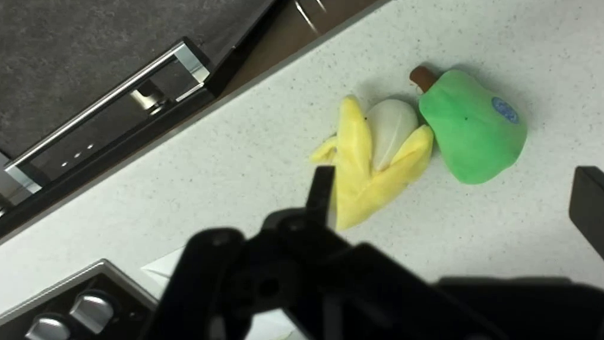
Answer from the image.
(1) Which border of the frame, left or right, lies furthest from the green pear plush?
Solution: left
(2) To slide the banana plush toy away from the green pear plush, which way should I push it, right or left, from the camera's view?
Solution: left
